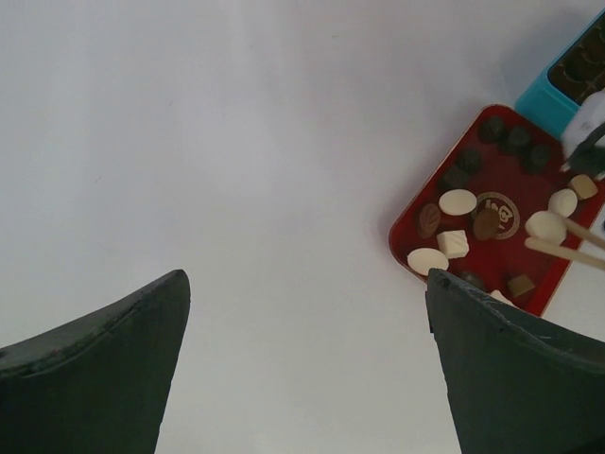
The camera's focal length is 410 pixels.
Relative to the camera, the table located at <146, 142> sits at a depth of 17 in.
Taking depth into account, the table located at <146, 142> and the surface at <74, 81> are 5 in apart.
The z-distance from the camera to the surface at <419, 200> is 17 in.
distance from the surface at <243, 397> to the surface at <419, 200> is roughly 10 in
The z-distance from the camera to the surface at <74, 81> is 18 in.
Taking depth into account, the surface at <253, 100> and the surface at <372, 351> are 12 in apart.
